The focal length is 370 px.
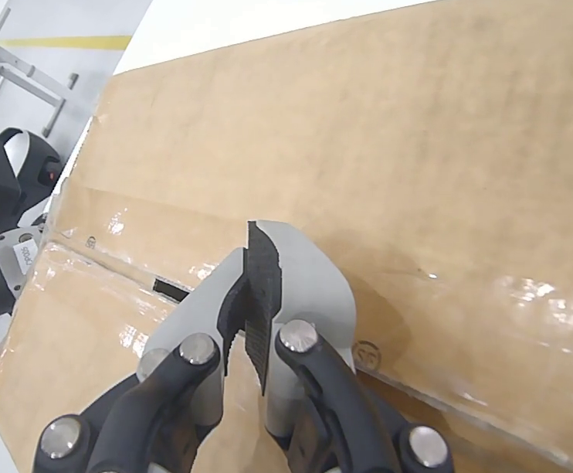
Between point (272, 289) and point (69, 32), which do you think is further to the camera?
point (69, 32)

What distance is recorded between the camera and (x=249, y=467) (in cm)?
10.6

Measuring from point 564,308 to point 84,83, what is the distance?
2.73 meters

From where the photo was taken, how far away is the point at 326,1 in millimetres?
398

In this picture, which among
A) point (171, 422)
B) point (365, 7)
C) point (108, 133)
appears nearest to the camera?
point (171, 422)

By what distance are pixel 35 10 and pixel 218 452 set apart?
4.92 meters

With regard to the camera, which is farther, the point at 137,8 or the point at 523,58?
the point at 137,8

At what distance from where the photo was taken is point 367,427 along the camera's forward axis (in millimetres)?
68

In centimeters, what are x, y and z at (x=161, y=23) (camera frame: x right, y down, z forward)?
(-21.0, -35.3, 60.1)

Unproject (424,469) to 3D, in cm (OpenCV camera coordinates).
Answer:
(2.4, 4.1, 6.5)

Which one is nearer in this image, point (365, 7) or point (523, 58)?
point (523, 58)

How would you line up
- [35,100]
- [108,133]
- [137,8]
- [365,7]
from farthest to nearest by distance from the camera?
[35,100]
[137,8]
[365,7]
[108,133]

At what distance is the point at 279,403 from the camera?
0.288 feet

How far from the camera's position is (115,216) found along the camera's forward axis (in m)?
0.19

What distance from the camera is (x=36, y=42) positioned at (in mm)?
3151

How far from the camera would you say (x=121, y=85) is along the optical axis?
0.764 ft

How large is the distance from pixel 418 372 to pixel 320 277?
33 mm

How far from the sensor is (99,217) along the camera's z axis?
0.20m

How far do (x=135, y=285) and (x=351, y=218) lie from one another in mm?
106

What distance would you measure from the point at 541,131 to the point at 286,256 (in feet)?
0.23

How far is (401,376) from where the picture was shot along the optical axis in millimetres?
92

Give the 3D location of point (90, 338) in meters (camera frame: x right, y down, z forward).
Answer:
(-0.095, 0.049, 0.169)

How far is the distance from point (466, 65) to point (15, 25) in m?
5.46
